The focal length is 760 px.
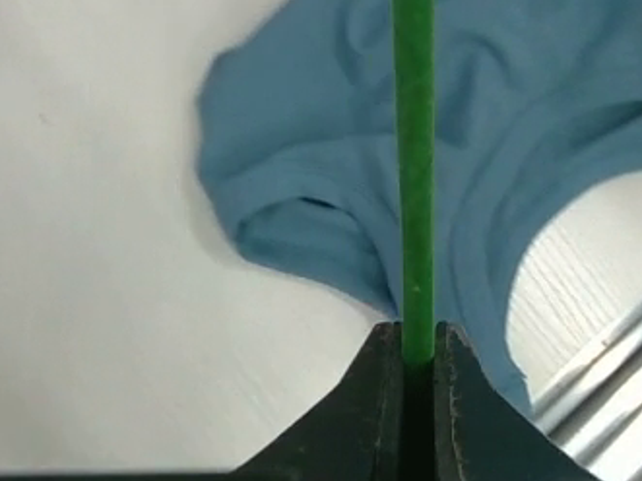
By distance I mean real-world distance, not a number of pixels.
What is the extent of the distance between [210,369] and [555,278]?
19.3cm

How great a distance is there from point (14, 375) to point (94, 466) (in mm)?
58

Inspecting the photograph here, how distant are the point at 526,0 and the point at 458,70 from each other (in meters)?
0.054

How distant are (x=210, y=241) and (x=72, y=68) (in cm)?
11.3

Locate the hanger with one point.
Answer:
(404,66)

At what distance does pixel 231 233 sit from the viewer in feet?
1.222

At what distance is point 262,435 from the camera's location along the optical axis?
38.6 cm

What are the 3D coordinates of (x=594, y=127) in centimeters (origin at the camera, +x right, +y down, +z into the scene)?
(15.9, -6.6, 42.5)

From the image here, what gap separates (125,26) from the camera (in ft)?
1.345

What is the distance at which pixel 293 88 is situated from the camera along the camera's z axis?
0.393 meters

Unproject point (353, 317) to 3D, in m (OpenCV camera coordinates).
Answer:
(0.018, 0.040, 0.399)

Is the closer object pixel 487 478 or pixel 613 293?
pixel 487 478

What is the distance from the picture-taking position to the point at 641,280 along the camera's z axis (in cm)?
42.0

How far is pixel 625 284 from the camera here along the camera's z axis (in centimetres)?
41.9

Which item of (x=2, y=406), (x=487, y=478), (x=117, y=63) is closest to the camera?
(x=487, y=478)

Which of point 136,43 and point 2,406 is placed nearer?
point 2,406

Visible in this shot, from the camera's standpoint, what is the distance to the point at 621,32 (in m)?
0.423

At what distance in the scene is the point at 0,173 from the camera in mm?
393
